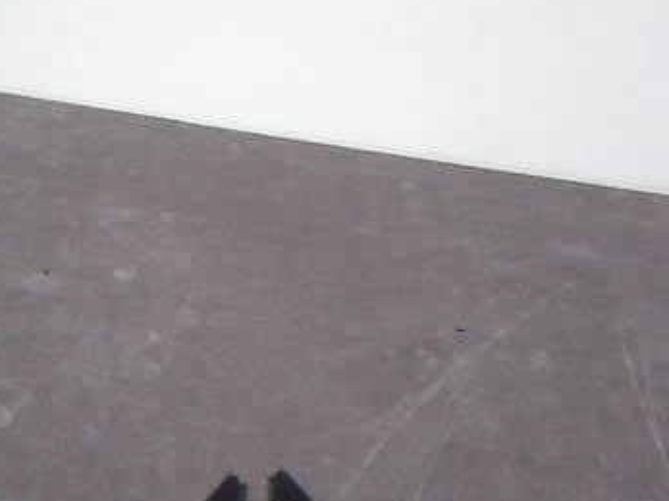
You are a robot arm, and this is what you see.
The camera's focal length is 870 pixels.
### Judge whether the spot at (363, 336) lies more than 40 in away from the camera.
No

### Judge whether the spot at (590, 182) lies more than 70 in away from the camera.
No

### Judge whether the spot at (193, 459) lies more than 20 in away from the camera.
No

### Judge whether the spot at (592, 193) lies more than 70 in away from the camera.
No

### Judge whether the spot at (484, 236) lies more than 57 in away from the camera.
No

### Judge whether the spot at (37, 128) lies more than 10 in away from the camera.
Yes

